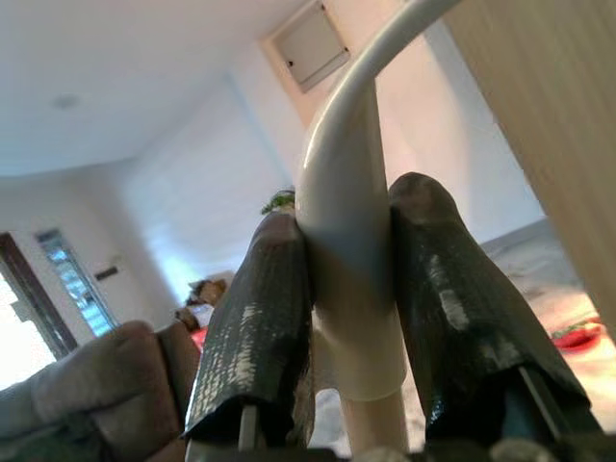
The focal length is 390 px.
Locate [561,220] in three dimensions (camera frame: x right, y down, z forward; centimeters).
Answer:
(49.3, -0.7, 75.3)

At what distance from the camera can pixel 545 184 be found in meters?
0.742

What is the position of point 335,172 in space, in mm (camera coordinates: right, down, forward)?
(5, -10, 75)

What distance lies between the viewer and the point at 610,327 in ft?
2.547

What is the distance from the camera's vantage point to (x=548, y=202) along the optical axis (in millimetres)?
751

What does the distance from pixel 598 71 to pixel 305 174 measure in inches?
29.53

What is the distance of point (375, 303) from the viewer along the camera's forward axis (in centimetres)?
8.7

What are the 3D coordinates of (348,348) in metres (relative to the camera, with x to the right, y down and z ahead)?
(0.010, 0.030, 0.095)

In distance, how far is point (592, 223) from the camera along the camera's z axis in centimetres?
72.9

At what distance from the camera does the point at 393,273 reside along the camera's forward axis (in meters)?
0.085

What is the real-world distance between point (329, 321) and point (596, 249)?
2.783 feet

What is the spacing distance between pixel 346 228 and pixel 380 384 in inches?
1.82

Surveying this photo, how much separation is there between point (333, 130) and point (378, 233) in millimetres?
24

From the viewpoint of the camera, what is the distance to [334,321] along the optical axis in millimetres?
91

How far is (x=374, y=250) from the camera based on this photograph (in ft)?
0.270

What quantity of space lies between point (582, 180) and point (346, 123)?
2.659 ft

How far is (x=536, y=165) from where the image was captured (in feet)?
2.421

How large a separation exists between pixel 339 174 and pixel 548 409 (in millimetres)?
62
